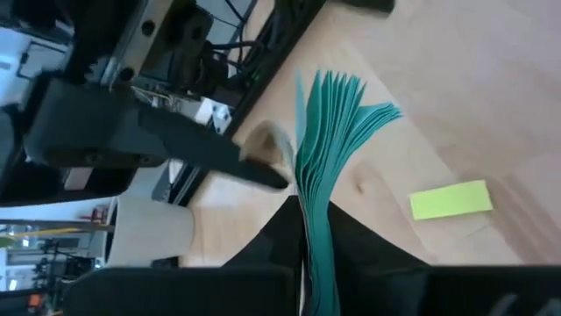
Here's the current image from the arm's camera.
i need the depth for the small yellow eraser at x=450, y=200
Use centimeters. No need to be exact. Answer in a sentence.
The small yellow eraser at x=450, y=200 has a depth from the camera of 19 centimeters.

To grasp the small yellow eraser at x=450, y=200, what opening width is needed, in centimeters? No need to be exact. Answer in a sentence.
Measured across, the small yellow eraser at x=450, y=200 comes to 2 centimeters.

